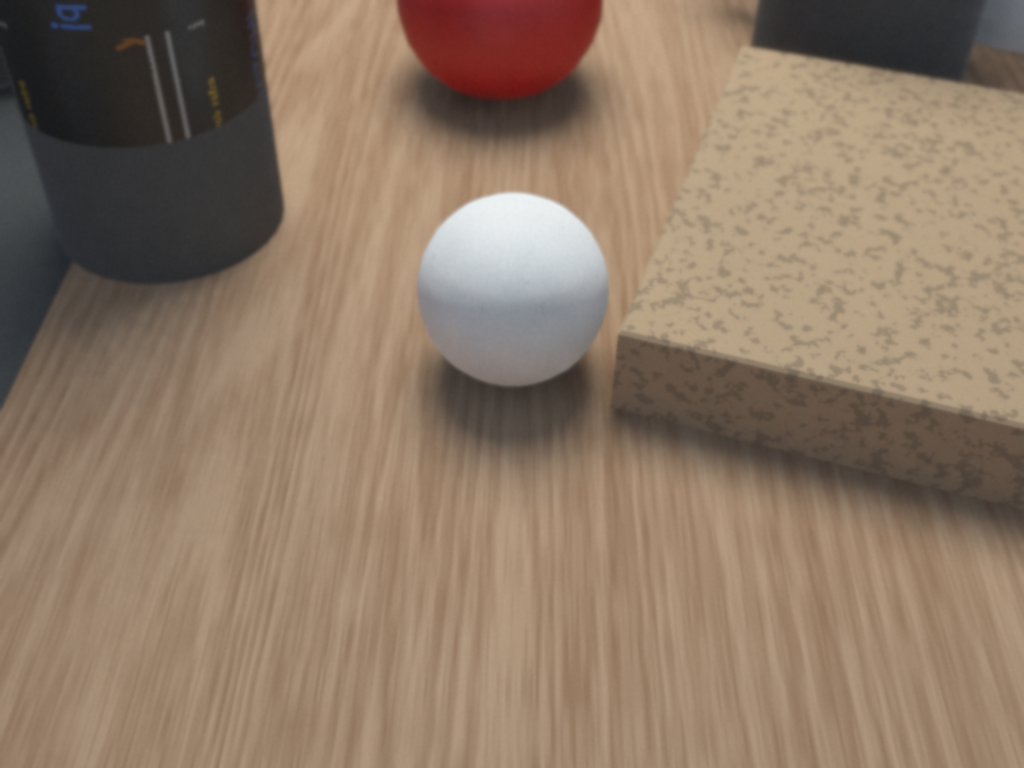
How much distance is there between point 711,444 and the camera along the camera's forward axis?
0.259 metres

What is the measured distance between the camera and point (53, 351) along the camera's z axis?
278 mm

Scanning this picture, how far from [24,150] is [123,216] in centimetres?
8.3

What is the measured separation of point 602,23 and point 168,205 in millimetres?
185

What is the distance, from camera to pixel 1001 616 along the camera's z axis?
227 millimetres

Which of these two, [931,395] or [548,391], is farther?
[548,391]

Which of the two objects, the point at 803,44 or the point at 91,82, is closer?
the point at 91,82

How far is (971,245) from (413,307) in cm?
13.4

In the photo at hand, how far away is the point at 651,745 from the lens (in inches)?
8.10

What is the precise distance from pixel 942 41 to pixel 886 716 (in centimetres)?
22.2

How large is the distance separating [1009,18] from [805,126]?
0.412 feet

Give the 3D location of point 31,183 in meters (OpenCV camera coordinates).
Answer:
(-0.135, -0.056, 0.330)

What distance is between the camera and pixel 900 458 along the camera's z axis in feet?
0.811

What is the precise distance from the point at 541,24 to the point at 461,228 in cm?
10.7

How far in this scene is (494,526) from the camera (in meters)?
0.241

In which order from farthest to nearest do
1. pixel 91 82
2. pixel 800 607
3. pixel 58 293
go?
pixel 58 293
pixel 91 82
pixel 800 607

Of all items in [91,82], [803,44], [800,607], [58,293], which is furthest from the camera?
[803,44]

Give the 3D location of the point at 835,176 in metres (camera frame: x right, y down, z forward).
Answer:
(0.081, -0.052, 0.294)

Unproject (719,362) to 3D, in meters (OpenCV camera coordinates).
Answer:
(0.044, -0.005, 0.246)

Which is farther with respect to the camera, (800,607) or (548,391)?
(548,391)

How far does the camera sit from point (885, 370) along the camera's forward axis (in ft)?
0.795

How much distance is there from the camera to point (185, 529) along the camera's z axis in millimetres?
239

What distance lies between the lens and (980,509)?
246 millimetres
